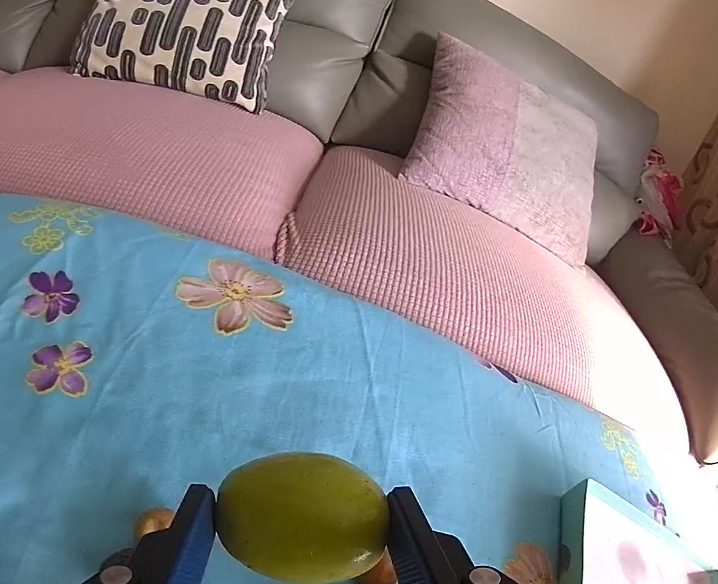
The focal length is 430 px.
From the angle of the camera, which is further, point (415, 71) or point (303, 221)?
point (415, 71)

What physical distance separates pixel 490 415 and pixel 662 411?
0.441 meters

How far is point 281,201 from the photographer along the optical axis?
0.538 m

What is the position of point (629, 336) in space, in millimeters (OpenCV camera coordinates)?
(482, 51, 646)

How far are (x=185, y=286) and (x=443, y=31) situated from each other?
0.888m

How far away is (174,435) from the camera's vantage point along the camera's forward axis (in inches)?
8.12

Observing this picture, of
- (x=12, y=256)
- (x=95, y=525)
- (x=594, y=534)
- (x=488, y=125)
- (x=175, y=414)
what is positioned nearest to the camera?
(x=95, y=525)

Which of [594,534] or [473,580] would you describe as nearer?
[473,580]

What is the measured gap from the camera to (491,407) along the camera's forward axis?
0.344 metres

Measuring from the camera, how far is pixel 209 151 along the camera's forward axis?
0.511 meters

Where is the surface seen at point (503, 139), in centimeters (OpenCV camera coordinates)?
(26.5, -28.6, 71.7)

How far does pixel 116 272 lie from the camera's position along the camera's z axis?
0.274 meters

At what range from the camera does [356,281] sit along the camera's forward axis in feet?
1.445

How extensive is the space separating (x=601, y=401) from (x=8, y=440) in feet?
1.974

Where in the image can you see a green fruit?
[302, 525]

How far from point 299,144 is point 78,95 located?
39.2 centimetres

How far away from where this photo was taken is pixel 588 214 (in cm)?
76.7

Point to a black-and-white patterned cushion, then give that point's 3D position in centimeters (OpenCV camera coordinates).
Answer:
(189, 23), at (-26.3, -49.0, 60.3)

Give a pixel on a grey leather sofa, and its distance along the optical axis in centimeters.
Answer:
(357, 31), 84.9 centimeters

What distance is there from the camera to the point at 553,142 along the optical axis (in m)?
0.747
